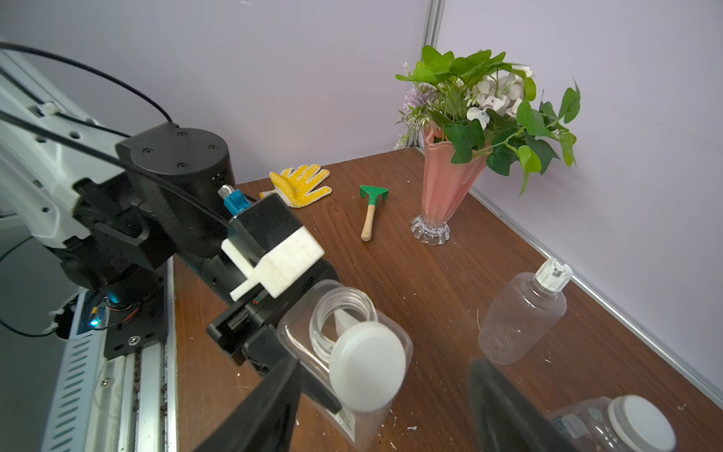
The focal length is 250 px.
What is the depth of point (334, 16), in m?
0.590
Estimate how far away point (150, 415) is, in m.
0.328
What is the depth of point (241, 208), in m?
0.147
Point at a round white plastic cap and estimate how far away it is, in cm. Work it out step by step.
Location: (553, 275)
Edge pixels: (544, 287), (562, 264)
Size in pixels = √((562 - 544)² + (287 - 264)²) = 29 px
Real size ≈ 3.4 cm
Distance from the camera = focal length × real size / size in pixels = 250 × 3.4 / 29 = 29.3 cm
